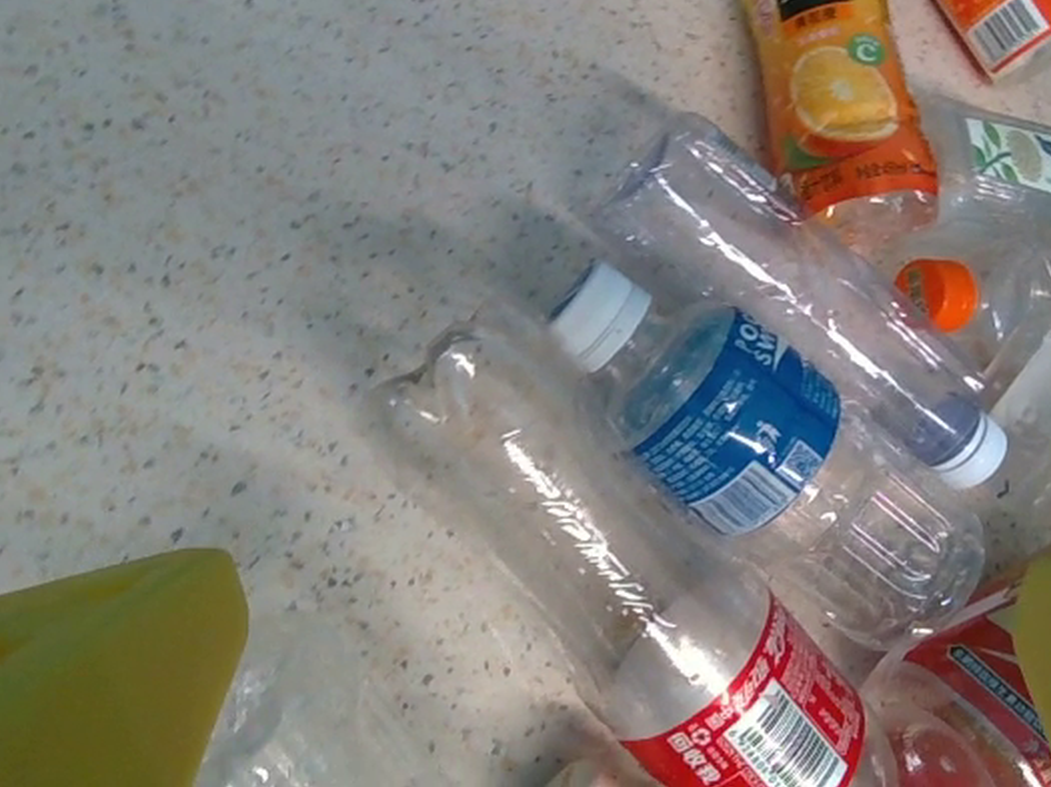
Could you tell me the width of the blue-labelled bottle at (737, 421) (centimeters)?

5.8 cm

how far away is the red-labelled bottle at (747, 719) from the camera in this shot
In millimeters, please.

202 mm

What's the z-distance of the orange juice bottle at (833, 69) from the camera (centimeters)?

30.3 cm

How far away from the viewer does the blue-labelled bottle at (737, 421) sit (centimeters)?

22.7 cm

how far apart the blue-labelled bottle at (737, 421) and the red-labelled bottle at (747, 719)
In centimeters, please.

7.9 cm

